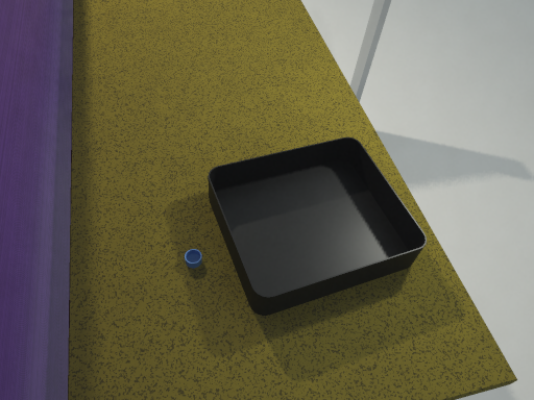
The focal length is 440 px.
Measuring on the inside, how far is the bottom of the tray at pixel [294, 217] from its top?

About 7 centimetres

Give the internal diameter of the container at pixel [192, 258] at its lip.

About 3 centimetres

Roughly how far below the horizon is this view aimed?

About 52°

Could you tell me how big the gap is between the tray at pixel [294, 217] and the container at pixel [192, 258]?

About 5 centimetres

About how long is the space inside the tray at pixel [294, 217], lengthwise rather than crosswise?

About 35 centimetres

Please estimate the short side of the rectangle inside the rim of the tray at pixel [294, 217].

About 30 centimetres

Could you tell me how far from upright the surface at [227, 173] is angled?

About 0°

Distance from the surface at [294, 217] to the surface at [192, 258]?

About 23 centimetres

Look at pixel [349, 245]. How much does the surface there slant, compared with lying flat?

About 0°

